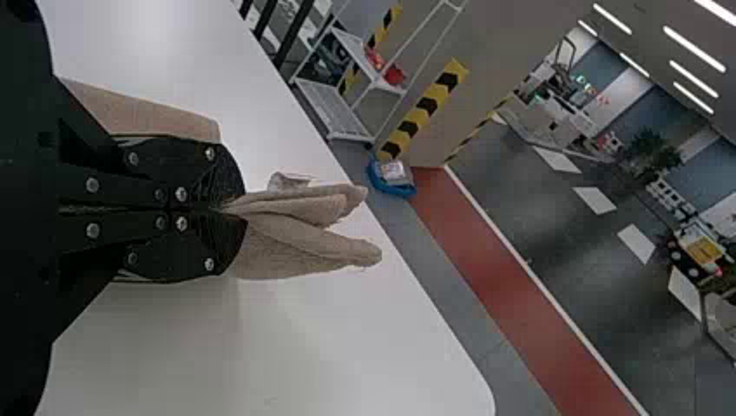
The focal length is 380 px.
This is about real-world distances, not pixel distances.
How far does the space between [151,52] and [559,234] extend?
13.478 feet

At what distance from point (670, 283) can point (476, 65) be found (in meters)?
5.295

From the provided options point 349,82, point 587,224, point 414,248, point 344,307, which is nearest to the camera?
point 344,307

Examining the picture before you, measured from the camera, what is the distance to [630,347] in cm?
301.3

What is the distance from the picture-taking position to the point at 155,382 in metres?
0.270

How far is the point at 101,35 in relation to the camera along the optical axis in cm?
49.3

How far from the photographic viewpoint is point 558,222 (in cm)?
418.4

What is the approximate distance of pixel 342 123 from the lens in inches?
96.44

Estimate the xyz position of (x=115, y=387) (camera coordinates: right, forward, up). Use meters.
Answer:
(-0.176, 0.255, -0.124)

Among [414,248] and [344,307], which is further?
[414,248]

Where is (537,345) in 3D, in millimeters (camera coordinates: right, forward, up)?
(970, 2222, -828)

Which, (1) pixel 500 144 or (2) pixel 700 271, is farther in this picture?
(2) pixel 700 271

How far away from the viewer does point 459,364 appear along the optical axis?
47.1 cm

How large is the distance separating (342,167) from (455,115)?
34.63 inches

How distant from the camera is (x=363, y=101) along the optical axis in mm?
2560

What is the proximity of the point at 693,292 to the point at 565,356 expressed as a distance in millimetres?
5354

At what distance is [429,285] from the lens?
6.549 ft

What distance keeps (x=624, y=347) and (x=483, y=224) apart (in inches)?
58.13

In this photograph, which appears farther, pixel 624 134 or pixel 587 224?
pixel 624 134

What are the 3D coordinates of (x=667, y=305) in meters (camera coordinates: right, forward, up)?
(3.515, 4.467, -1.194)

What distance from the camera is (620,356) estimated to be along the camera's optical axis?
2797 mm

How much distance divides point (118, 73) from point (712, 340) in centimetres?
628.5

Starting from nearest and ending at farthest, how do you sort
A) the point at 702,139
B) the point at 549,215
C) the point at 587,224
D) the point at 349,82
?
the point at 349,82, the point at 549,215, the point at 587,224, the point at 702,139
